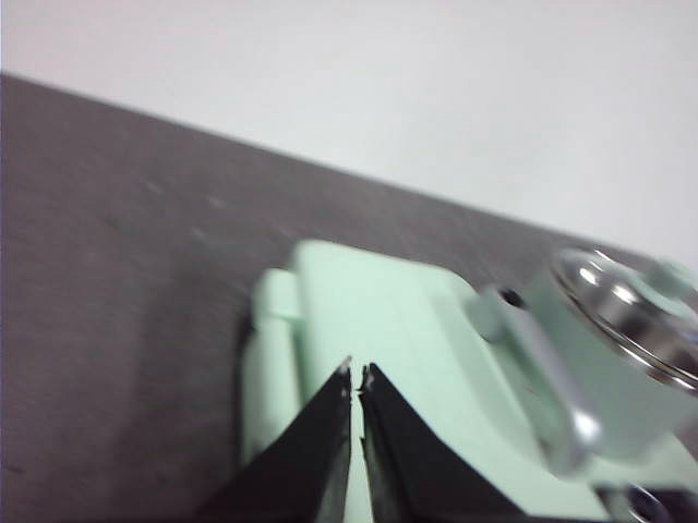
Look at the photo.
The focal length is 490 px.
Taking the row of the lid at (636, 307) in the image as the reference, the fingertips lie below it.
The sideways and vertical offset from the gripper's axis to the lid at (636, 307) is 206 millimeters right and 91 millimeters down.
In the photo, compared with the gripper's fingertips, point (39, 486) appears lower.
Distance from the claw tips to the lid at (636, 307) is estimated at 322 millimeters.
